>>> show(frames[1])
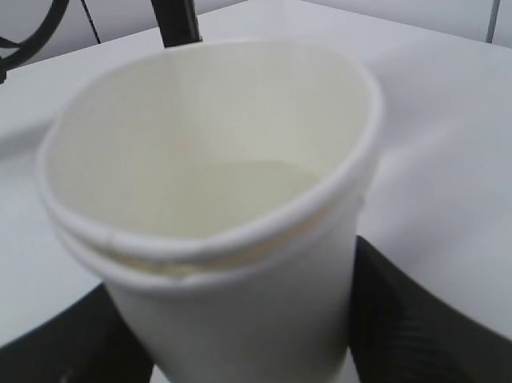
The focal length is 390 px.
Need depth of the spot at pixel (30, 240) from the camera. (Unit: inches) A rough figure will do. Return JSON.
{"answer_in": 10}
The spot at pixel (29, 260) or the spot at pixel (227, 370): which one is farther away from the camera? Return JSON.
{"answer": "spot at pixel (29, 260)"}
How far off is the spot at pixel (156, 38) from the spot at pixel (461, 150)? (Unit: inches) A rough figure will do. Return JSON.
{"answer_in": 20}
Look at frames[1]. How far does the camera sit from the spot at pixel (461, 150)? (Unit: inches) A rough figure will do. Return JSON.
{"answer_in": 10}
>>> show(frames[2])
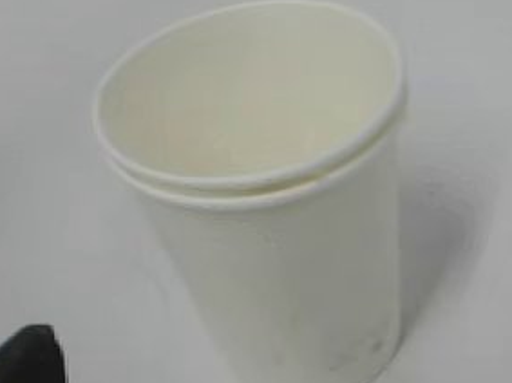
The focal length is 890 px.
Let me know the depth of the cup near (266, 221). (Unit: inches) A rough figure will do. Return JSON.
{"answer_in": 8}
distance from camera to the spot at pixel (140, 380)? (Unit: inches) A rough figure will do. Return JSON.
{"answer_in": 10}
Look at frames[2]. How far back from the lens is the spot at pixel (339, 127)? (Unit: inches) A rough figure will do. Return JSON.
{"answer_in": 10}
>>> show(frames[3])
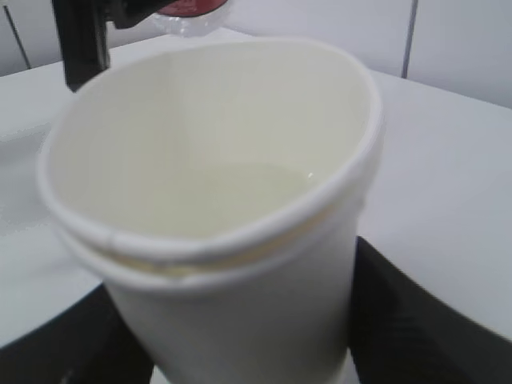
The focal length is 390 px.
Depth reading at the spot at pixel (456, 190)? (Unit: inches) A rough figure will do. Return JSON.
{"answer_in": 10}
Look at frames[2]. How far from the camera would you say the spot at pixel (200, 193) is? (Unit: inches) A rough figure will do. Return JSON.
{"answer_in": 7}
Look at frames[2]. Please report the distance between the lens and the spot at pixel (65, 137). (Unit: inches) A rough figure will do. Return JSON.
{"answer_in": 14}
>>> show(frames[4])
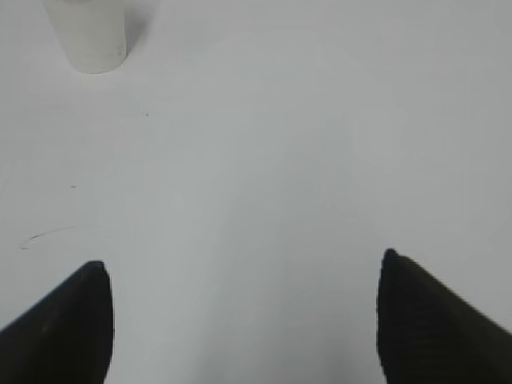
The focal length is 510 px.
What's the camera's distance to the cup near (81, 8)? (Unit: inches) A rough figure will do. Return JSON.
{"answer_in": 16}
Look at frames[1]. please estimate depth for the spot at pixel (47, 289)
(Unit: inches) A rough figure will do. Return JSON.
{"answer_in": 9}
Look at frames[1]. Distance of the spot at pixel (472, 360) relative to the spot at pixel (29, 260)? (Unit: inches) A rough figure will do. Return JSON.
{"answer_in": 10}
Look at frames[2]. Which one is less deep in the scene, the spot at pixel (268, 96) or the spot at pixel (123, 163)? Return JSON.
{"answer": "spot at pixel (123, 163)"}
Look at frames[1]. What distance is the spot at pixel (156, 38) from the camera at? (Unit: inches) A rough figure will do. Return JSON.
{"answer_in": 24}
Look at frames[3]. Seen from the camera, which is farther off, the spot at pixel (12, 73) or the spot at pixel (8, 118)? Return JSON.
{"answer": "spot at pixel (12, 73)"}
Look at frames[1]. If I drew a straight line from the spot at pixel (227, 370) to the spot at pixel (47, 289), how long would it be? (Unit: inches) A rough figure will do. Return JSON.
{"answer_in": 7}
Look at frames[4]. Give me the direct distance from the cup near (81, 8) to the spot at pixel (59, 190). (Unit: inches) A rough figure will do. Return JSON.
{"answer_in": 6}
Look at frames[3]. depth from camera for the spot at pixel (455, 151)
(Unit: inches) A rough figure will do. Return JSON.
{"answer_in": 12}
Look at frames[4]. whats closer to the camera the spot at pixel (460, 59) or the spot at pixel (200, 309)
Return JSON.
{"answer": "spot at pixel (200, 309)"}
